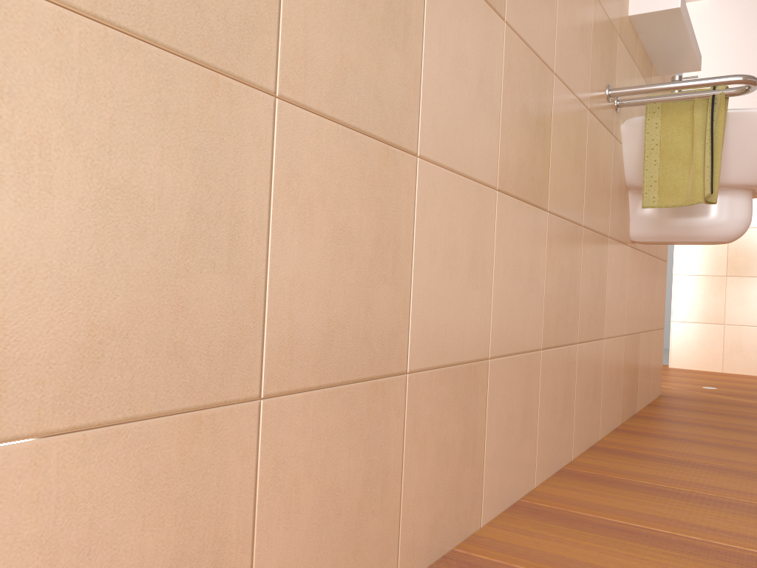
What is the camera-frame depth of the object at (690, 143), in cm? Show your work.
Edges: (684, 100), (684, 206)
Physical size across the line of sight: about 26.6 cm
Size in pixels = 206 - 100 = 106 px
Focal length: about 660 px
Distance = focal length * physical size / size in pixels = 660 * 26.6 / 106 = 165.6 cm
